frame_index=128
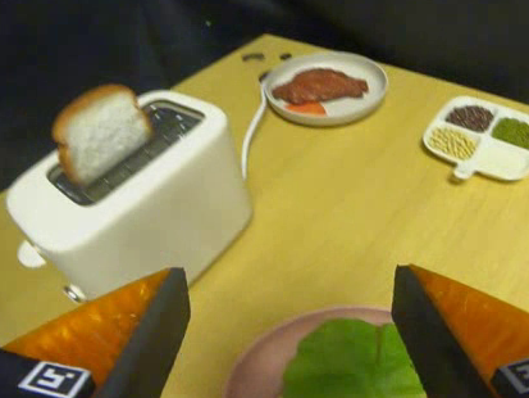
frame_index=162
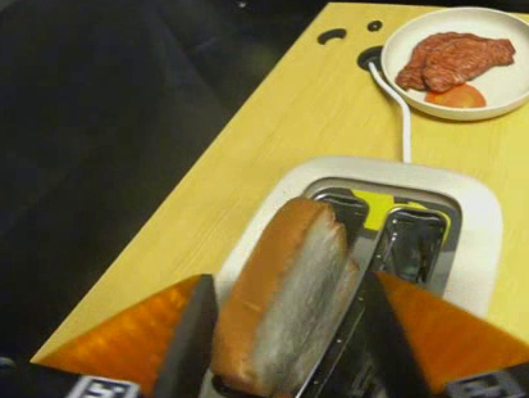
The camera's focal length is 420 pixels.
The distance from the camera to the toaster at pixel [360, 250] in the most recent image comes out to 7.0 in.
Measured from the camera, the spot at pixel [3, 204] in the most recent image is 25.4 in away.
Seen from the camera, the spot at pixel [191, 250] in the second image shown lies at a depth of 16.4 in.
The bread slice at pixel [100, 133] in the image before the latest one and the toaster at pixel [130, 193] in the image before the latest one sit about 2.7 in from each other.
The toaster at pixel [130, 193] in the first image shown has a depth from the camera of 12.0 in.
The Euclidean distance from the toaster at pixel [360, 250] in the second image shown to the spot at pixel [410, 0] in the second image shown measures 22.3 in.
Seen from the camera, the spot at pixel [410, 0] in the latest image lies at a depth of 22.0 in.
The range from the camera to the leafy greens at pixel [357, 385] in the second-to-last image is 12.0 in.
